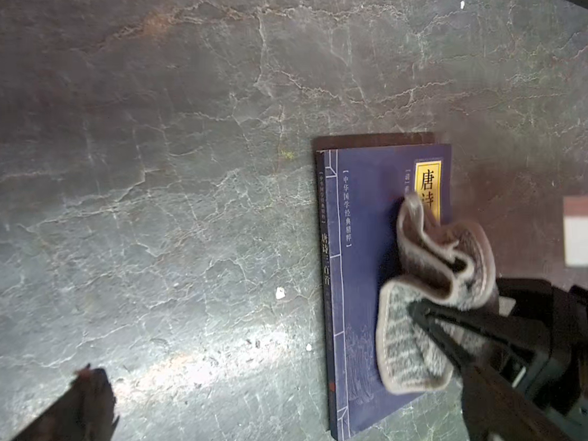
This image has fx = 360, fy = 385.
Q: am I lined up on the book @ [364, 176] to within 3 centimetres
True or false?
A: False.
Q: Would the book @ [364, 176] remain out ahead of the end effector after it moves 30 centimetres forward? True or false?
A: False.
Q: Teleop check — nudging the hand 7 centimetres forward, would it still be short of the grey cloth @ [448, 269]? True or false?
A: True.
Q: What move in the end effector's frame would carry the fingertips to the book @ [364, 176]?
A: 5.3 centimetres right; 2.0 centimetres down; 16.0 centimetres forward.
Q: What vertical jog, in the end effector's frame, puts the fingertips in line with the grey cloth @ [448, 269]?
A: 6.2 centimetres down.
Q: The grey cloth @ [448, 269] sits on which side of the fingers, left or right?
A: right
